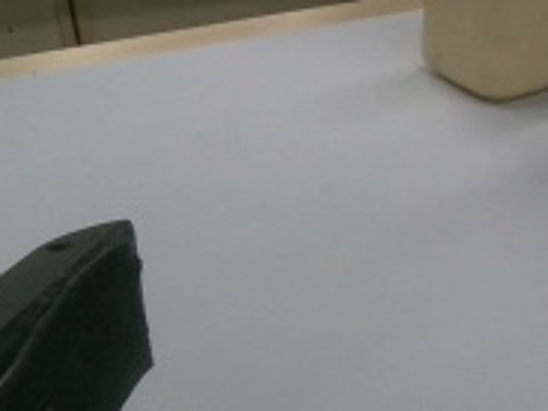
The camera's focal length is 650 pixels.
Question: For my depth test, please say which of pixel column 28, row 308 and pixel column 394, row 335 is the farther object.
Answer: pixel column 394, row 335

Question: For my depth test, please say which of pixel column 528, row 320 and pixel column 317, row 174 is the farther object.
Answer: pixel column 317, row 174

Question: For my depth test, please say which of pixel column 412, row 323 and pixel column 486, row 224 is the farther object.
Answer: pixel column 486, row 224

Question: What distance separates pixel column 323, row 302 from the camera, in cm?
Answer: 23.8 centimetres

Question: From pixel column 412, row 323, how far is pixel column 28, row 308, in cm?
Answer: 17.4 centimetres

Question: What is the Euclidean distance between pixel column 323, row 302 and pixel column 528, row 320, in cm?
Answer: 7.5 centimetres

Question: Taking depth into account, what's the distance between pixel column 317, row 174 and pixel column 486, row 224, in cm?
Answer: 8.5 centimetres

